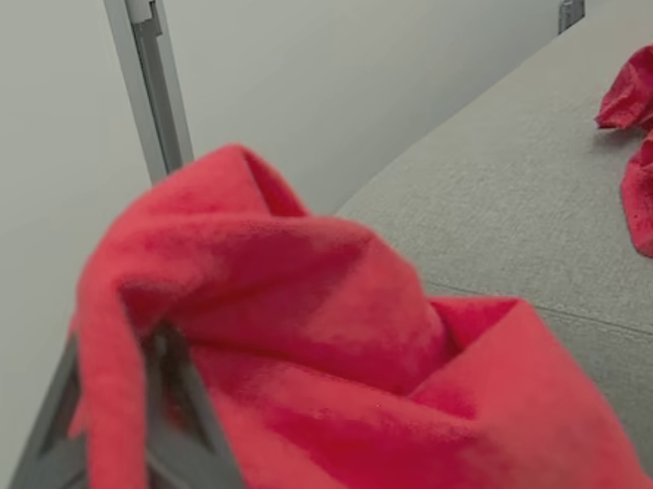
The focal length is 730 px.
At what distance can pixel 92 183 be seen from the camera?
2.185 ft

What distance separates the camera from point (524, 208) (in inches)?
21.09

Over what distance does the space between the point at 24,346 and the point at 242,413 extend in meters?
0.59

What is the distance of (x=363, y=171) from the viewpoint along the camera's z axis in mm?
1089

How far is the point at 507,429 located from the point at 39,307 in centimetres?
59.7

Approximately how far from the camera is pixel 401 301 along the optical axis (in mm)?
118

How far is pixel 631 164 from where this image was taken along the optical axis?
0.54 meters

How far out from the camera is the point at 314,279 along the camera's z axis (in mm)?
109

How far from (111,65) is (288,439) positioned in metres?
0.63

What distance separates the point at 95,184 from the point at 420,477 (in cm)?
61.7

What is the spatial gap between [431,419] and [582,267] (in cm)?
40.1

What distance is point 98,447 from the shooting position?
0.07 metres

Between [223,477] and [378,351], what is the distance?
0.04 meters

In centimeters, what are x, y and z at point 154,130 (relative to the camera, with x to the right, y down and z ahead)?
(-17.4, -11.8, 72.8)

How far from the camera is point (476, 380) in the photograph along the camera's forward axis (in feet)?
0.38

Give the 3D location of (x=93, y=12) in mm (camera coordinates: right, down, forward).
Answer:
(-208, -212, 637)

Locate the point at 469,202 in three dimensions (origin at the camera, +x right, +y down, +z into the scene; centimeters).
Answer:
(9.8, -2.9, 55.9)

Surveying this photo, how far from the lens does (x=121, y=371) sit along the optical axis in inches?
3.19
